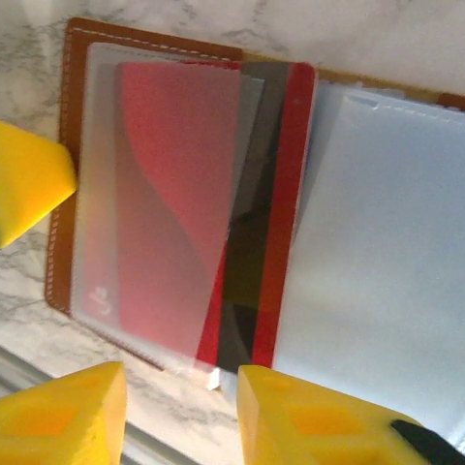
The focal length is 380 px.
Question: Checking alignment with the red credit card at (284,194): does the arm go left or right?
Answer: right

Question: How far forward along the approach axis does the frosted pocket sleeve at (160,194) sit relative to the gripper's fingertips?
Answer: 3.7 cm

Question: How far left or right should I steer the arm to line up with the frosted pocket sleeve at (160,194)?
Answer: left 0.7 cm

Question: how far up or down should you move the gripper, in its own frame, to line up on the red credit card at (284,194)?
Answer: up 4.1 cm

